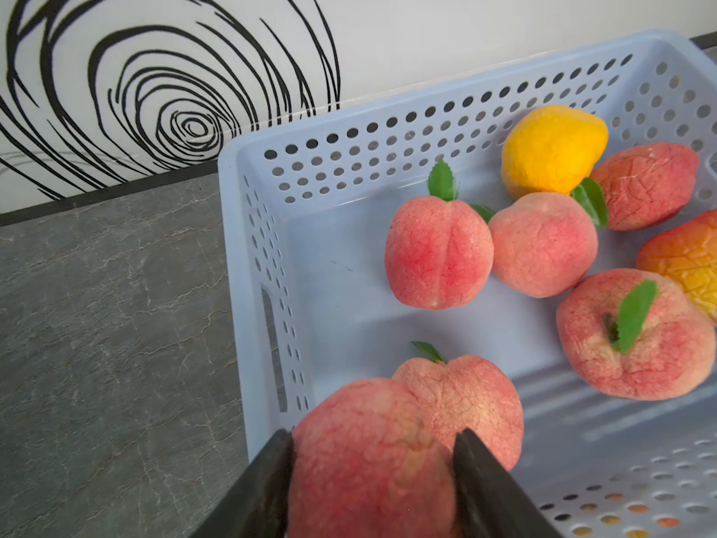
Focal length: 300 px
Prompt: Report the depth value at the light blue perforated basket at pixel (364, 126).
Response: Approx. 8.4 in

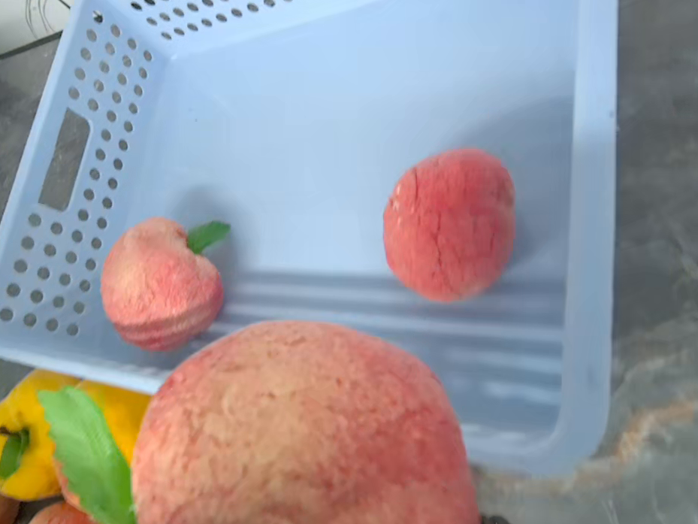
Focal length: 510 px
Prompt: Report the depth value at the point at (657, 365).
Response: Approx. 8.1 in

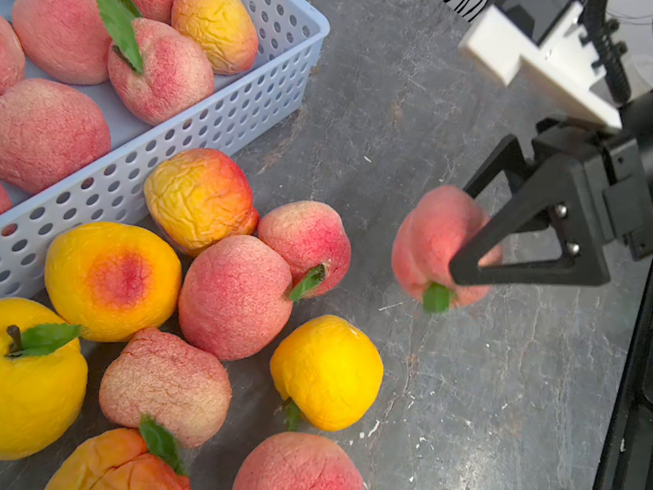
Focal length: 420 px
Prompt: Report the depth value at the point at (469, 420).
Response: Approx. 12.2 in

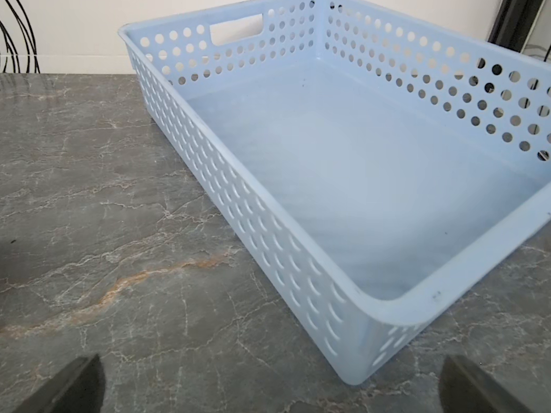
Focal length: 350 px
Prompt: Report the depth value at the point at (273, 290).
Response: Approx. 9.0 in

